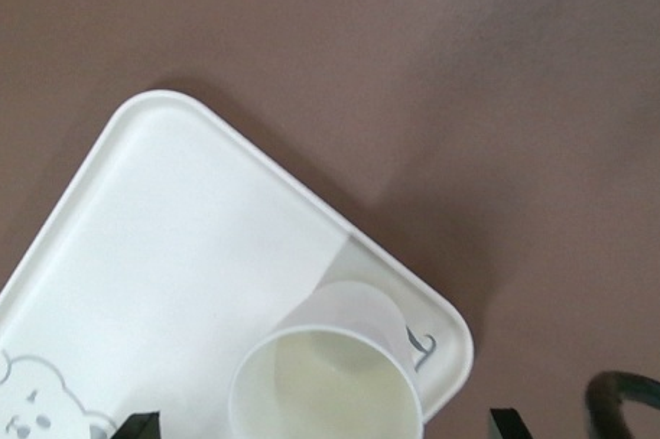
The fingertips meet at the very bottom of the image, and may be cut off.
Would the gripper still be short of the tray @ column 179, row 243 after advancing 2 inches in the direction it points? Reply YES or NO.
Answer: YES
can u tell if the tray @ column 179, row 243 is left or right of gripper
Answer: left
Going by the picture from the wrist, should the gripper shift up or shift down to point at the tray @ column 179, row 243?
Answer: up
